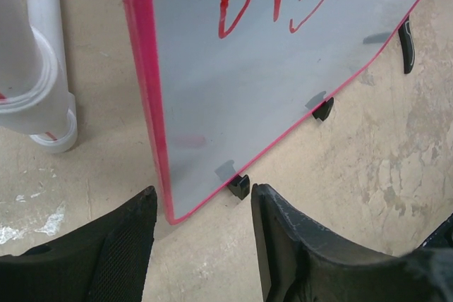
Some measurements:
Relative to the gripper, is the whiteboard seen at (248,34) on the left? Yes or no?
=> No
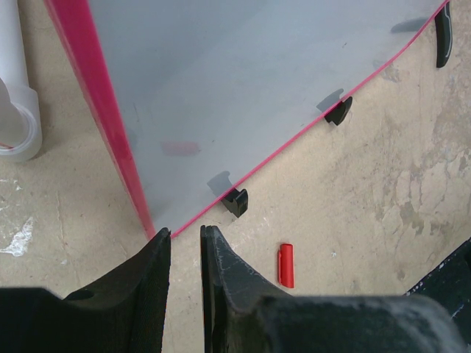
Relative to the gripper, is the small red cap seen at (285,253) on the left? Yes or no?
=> No
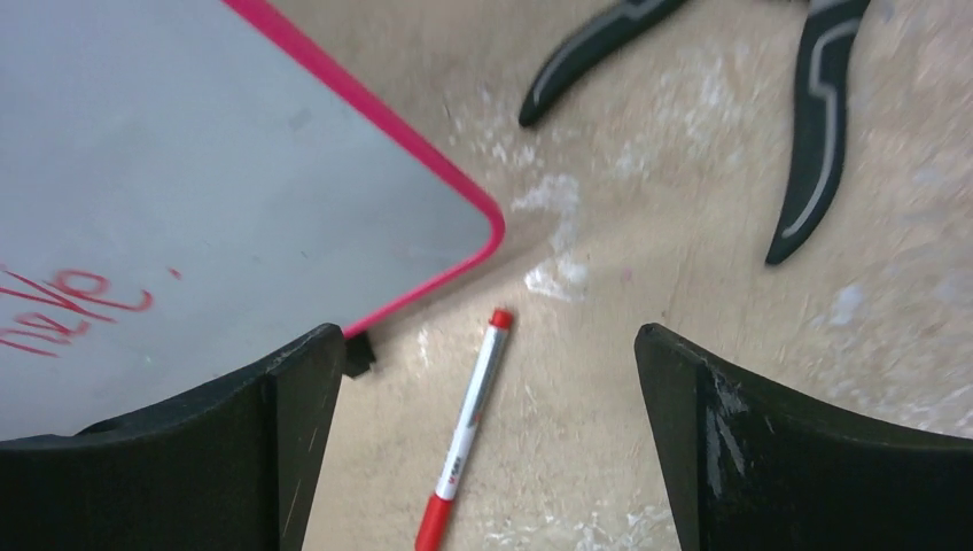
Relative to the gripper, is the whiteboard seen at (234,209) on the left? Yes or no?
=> Yes
